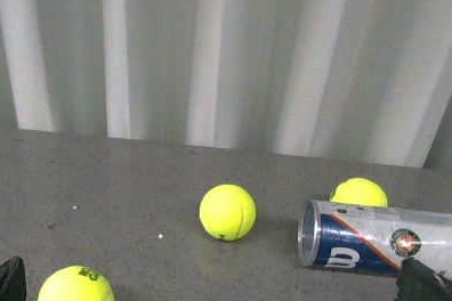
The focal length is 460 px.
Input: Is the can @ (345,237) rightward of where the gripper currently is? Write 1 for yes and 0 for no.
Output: 1
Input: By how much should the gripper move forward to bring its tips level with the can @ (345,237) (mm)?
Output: Around 303 millimeters
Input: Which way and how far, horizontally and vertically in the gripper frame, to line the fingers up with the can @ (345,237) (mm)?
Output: Right by 178 millimeters, down by 217 millimeters
